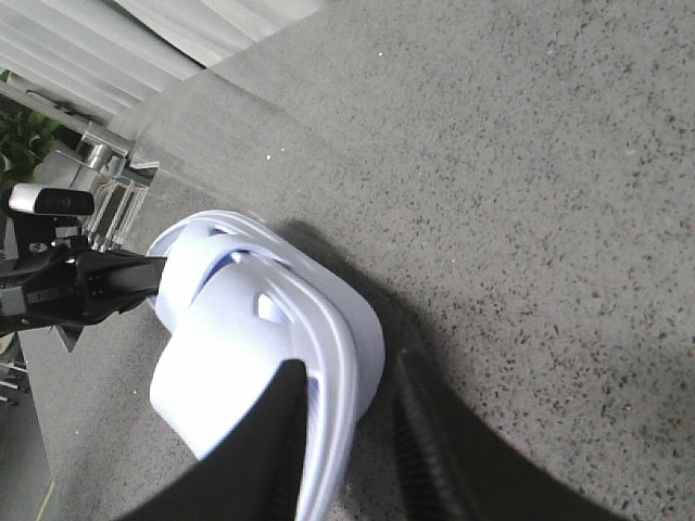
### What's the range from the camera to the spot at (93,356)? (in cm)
It's roughly 74.3 cm from the lens.

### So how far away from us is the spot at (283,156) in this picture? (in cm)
52.8 cm, roughly.

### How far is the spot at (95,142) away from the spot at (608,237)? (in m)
My estimate is 1.130 m.

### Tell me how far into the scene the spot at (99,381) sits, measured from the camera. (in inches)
I'd estimate 26.8 in.

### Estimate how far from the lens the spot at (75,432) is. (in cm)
Roughly 67.2 cm from the viewpoint.

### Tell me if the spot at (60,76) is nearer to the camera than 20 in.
No.

